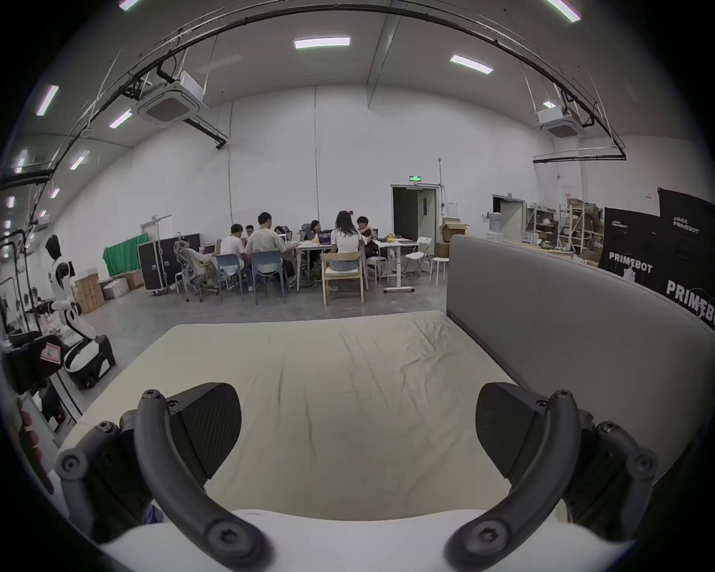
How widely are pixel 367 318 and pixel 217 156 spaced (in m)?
6.763

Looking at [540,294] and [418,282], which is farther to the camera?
[418,282]

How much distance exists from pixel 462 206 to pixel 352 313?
560.5cm

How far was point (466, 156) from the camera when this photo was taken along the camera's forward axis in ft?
18.032

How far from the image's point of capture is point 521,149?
546.9 cm

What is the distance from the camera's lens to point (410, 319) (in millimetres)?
1287

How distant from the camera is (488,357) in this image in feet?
2.725

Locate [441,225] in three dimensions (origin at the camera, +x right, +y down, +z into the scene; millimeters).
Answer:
(2583, -1869, 6007)

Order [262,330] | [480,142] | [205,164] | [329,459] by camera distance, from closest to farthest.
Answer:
1. [329,459]
2. [262,330]
3. [205,164]
4. [480,142]

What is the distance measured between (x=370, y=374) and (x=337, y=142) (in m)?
6.126

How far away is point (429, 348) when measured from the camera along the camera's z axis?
3.163 ft

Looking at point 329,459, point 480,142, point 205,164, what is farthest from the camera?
point 480,142

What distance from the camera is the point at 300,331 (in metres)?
1.199

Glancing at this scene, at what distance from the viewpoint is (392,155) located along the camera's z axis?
17.446 ft

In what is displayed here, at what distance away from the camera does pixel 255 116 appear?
4.448 m

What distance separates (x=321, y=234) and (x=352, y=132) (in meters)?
3.815

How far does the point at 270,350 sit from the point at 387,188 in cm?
572.6

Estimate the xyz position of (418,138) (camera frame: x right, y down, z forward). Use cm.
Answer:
(184.4, -446.1, 521.5)

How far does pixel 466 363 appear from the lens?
82.0 centimetres

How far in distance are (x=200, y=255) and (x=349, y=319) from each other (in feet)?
11.221

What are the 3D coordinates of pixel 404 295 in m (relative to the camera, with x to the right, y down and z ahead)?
(0.727, 0.132, 3.197)

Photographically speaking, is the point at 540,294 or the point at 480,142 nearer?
the point at 540,294
